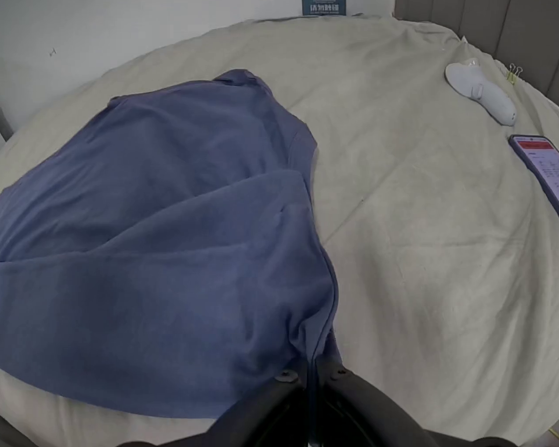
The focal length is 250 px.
Input: Identify whichever of the surface at (148,159) and the surface at (374,264) lies farther from the camera.
Output: Of the surface at (148,159) and the surface at (374,264), the camera is farther from the surface at (148,159).
Input: How far away does the surface at (169,340) sit from the point where this was shot in cm?
Output: In this image, the depth of the surface at (169,340) is roughly 13.4 cm.
Input: I'd like the distance from the camera to the surface at (401,345). (Unit: cm)
Output: Along the camera's viewing axis, the surface at (401,345) is 11.2 cm out.
Input: Which of these is closer to the viewer: the surface at (171,316) or the surface at (150,234)?
Output: Of the surface at (150,234) and the surface at (171,316), the one nearer the lens is the surface at (171,316).
Input: please estimate depth for the surface at (100,211)
(Unit: cm)
Output: Seen from the camera, the surface at (100,211) lies at a depth of 19.1 cm.
Input: Distance between the surface at (150,234) and the surface at (169,340) please
(Unit: cm)
Output: The 3D distance between the surface at (150,234) and the surface at (169,340) comes to 7.5 cm.
